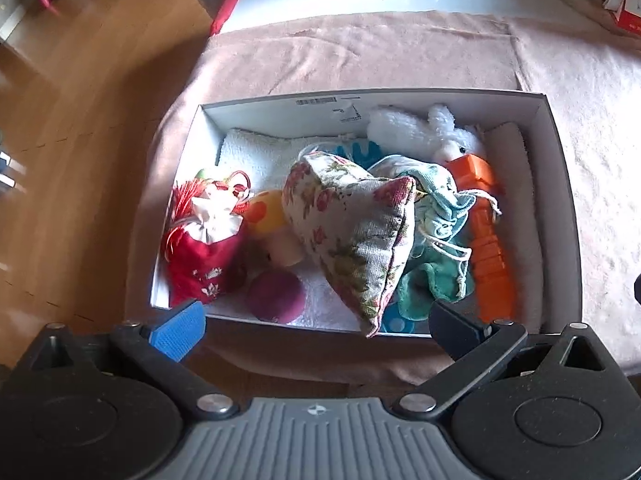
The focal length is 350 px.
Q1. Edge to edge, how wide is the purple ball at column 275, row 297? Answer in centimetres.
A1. My estimate is 4.7 centimetres.

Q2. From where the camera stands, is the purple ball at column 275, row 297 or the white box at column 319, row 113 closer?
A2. The purple ball is nearer.

